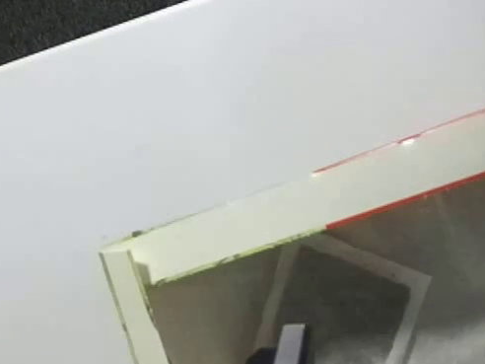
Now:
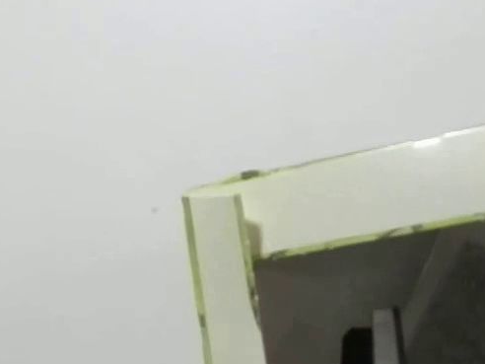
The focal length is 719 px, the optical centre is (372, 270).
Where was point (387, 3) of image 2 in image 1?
[247, 58]
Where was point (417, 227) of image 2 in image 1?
[236, 255]
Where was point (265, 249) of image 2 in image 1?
[153, 279]
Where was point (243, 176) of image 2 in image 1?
[133, 234]
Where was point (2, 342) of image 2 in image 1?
[8, 351]
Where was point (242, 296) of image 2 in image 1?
[143, 310]
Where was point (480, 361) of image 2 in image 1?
[318, 323]
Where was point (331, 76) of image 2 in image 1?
[216, 118]
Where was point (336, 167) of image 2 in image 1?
[186, 223]
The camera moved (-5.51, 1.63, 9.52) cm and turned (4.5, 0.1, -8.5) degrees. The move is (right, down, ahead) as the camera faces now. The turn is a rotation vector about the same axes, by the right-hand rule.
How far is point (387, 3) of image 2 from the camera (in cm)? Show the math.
Match in image 1: (247, 58)
Lens distortion: small
Corrected for the turn = (247, 58) rotated by (-4.5, -0.1, 8.5) degrees = (276, 102)
Shift in x = 276 - 387 = -111 px
Pixels from centre = 276 - 372 = -96 px
Depth = (focal length × move right - pixels from centre × move ahead) / shift = (719 × (-5.51) - (-96) × 9.52) / (-111) = (-3961.69 - (-913.92)) / (-111) = -3047.77 / (-111) = 27.5 cm
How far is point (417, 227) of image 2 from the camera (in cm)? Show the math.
Match in image 1: (236, 255)
Lens distortion: small
Corrected for the turn = (236, 255) rotated by (-4.5, -0.1, 8.5) degrees = (234, 291)
Shift in x = 234 - 417 = -183 px
Pixels from centre = 234 - 372 = -138 px
Depth = (focal length × move right - pixels from centre × move ahead) / shift = (719 × (-5.51) - (-138) × 9.52) / (-183) = (-3961.69 - (-1313.76)) / (-183) = -2647.93 / (-183) = 14.5 cm
